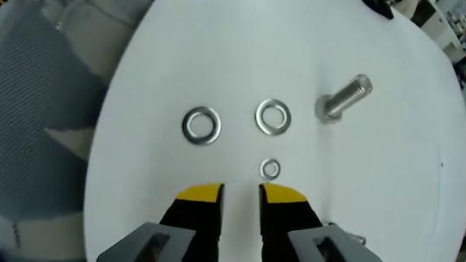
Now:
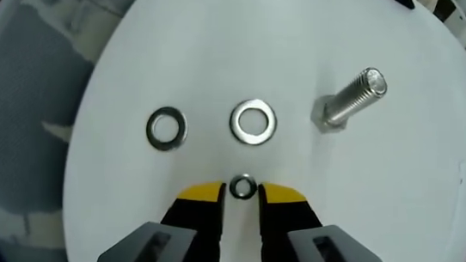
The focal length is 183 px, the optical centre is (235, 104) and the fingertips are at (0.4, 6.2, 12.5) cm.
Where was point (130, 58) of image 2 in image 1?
[153, 63]
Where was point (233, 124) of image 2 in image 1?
[257, 119]
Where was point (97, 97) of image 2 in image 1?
[121, 99]
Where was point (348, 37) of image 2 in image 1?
[338, 46]
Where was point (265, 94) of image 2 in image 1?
[274, 94]
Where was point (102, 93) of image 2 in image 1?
[127, 95]
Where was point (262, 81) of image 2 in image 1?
[269, 82]
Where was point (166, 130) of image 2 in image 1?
[202, 126]
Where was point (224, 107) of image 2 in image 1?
[247, 106]
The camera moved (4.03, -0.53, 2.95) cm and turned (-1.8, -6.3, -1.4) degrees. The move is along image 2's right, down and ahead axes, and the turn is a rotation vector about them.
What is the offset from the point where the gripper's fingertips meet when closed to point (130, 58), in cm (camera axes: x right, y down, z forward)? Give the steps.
In image 1: (153, 63)
Lens distortion: too large to triangulate
Depth by eye ~ 15.9 cm
Right of the camera ~ -10.6 cm
Down from the camera ~ -4.6 cm
From the fingertips = (right, down, depth) - fingertips = (-10.6, -4.6, 15.9) - (0.4, 6.2, 12.5) = (-11.0, -10.8, 3.4) cm
Would closing now pinch that exact spot? no
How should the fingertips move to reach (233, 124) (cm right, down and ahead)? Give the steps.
In image 1: (257, 119)
Lens distortion: small
With the camera's turn undone = (257, 119) rotated by (1.8, 6.3, 1.4) degrees = (277, 114)
Parallax in x = 277 - 233 = 44 px
Pixels from centre = 277 - 235 = 42 px
Depth = (focal length * move right - pixels from centre * move ahead) / parallax = (183 * 4.03 - 42 * 2.95) / 44 = (737.49 - 123.9) / 44 = 613.59 / 44 = 13.9 cm
Right of the camera = (x - centre x) * depth / focal length = (233 - 235) * 13.9 / 183 = -0.2 cm
Down from the camera = (y - centre y) * depth / focal length = (124 - 104) * 13.9 / 183 = 1.5 cm
From the fingertips = (right, down, depth) - fingertips = (-0.2, 1.5, 13.9) - (0.4, 6.2, 12.5) = (-0.6, -4.7, 1.4) cm
Would closing now pinch that exact spot? no
